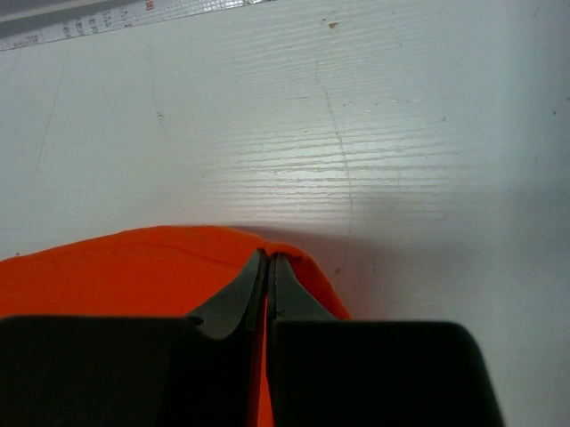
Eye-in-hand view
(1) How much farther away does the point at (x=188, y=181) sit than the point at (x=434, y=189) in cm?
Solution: 3.8 cm
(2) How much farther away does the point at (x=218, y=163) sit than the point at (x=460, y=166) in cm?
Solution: 3.6 cm
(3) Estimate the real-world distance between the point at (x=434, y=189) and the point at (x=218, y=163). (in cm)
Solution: 14.0 cm
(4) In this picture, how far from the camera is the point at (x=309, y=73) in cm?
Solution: 22.1 cm
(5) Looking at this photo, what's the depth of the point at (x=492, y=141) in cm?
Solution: 19.9 cm
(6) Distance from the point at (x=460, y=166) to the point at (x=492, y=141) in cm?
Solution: 2.2 cm
